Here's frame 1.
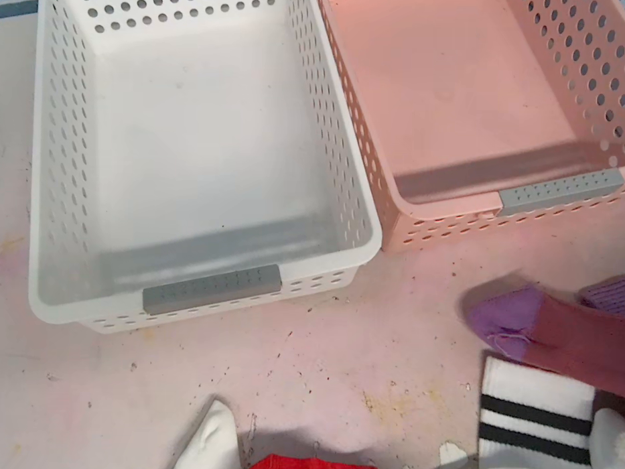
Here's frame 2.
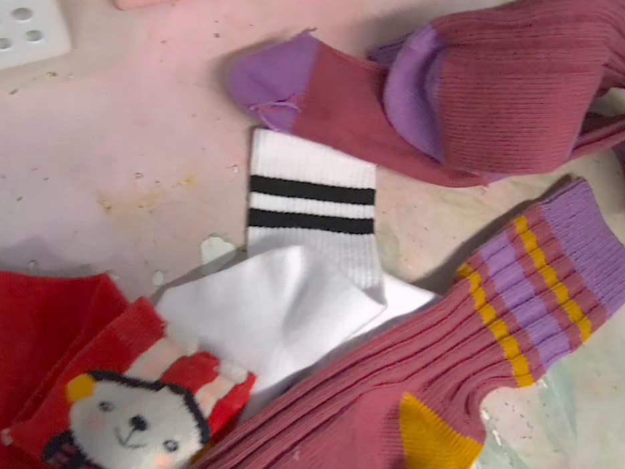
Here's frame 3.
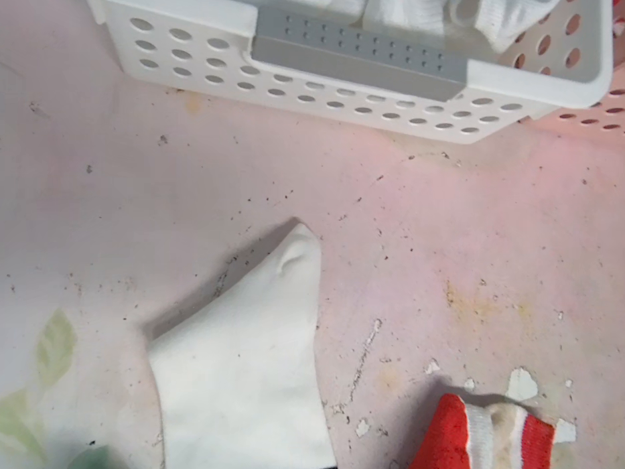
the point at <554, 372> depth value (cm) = 26.2
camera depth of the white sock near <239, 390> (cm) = 20.9
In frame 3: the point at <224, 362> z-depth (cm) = 20.6
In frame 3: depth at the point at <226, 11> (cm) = 15.3
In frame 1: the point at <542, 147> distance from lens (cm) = 39.7
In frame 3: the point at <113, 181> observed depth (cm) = 21.3
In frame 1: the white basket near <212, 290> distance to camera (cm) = 25.7
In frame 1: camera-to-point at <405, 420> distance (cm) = 31.0
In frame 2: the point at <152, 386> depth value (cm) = 17.5
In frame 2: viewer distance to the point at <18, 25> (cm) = 20.4
